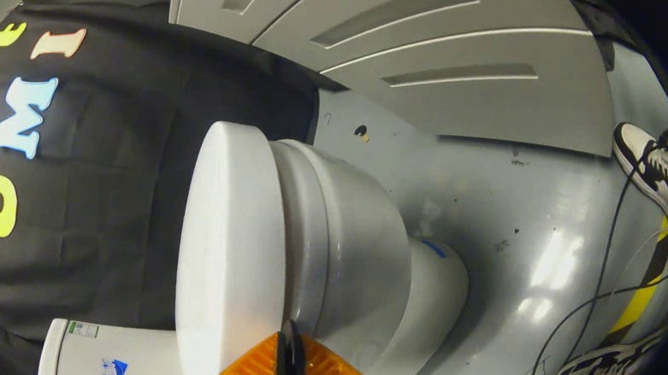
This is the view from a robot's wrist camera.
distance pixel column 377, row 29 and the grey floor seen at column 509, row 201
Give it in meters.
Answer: Just about 0.50 m.
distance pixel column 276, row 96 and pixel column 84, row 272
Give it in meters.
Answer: Just about 1.30 m.
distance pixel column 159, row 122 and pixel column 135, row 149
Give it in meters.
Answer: Just about 0.16 m.
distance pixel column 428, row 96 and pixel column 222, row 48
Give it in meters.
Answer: Just about 1.06 m.
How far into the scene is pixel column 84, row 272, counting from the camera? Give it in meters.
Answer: It's roughly 0.73 m from the lens.
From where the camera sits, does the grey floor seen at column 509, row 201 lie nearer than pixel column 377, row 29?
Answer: No
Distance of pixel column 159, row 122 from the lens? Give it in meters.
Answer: About 0.95 m.
